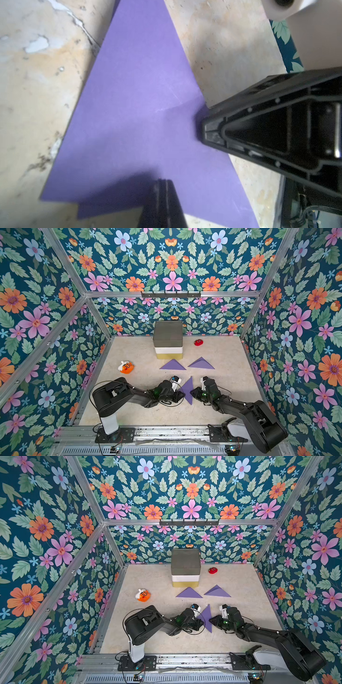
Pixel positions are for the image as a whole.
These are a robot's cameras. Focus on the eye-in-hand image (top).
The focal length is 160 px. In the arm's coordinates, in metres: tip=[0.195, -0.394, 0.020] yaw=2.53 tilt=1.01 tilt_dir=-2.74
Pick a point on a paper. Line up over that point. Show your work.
Paper: at (142, 103)
Spot straight below the gripper: (155, 185)
Error right in the image ≈ -0.017 m
Error up in the image ≈ 0.048 m
Image right, in the arm's axes = (cos(yaw), sin(yaw)) = (cos(2.53), sin(2.53)) = (-0.819, 0.574)
Image up, in the arm's axes = (-sin(yaw), cos(yaw)) = (-0.574, -0.819)
Move = error right × image right + error up × image up = -0.017 × (-0.819, 0.574) + 0.048 × (-0.574, -0.819) = (-0.014, -0.049) m
Goal = tip + move = (0.195, -0.394) + (-0.014, -0.049) = (0.181, -0.443) m
Distance to move = √((-0.014)² + (-0.049)²) = 0.051 m
Lined up to begin with (within 0.02 m)? 0.051 ≥ 0.02, so no
